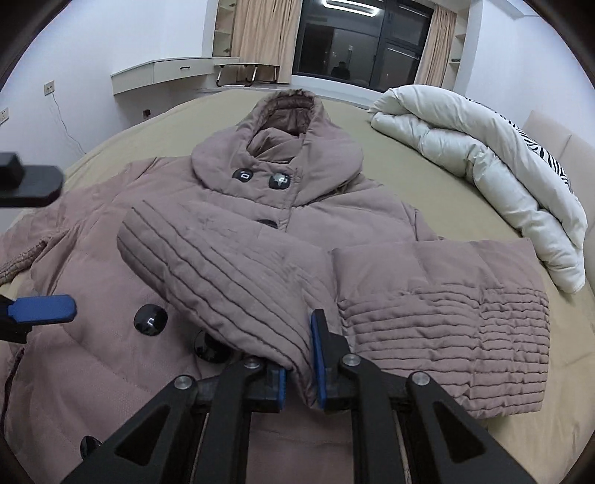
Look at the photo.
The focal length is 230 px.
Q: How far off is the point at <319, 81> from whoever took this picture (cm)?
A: 235.1 cm.
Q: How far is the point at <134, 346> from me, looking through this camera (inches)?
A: 5.8 in.
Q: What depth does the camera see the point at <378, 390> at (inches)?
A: 2.5 in.
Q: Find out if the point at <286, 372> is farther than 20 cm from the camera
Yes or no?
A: No.
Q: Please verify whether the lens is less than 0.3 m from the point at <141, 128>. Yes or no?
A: No.
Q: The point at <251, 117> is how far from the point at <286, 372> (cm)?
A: 51.8 cm.
